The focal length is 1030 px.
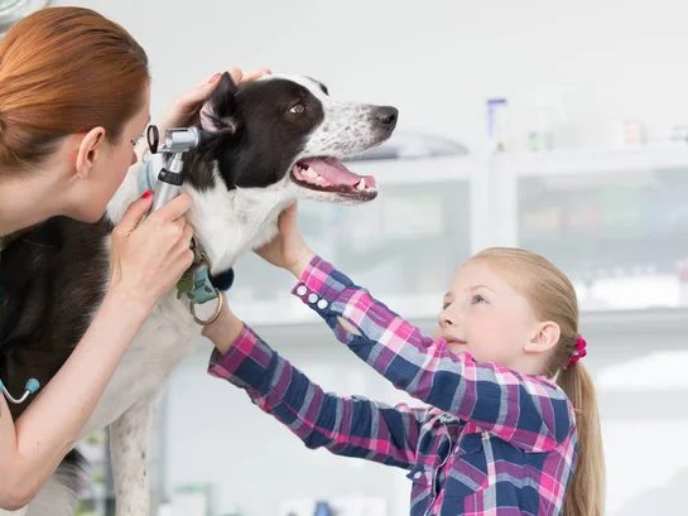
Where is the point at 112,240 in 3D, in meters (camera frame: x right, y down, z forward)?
(-0.31, -0.02, 1.38)

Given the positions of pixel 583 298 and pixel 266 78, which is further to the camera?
pixel 583 298

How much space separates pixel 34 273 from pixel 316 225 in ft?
5.63

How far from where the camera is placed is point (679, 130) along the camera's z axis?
299 centimetres

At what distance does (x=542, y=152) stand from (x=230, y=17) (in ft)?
4.08

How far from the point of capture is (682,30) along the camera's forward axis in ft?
10.5

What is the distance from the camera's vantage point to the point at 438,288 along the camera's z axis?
3077 millimetres

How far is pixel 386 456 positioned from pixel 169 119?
2.07 feet

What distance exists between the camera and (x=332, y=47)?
3463 millimetres

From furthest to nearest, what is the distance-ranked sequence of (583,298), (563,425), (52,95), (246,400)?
1. (246,400)
2. (583,298)
3. (563,425)
4. (52,95)

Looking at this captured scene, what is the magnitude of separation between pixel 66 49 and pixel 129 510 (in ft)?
2.61

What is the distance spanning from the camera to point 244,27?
3561 mm

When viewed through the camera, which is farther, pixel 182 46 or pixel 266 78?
pixel 182 46

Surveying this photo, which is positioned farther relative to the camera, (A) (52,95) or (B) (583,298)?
(B) (583,298)

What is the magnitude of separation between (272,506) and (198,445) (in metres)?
0.32

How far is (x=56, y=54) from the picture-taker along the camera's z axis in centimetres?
120

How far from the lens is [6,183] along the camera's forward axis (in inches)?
49.4

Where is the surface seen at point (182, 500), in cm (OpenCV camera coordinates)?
(-52, 79, 334)

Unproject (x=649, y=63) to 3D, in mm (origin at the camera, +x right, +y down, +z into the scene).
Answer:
(955, -608, 3215)

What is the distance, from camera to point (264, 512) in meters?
3.41

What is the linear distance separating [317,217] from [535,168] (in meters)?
0.69

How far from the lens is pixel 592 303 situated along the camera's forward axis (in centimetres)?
294

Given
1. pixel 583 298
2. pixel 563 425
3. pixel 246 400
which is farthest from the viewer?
pixel 246 400
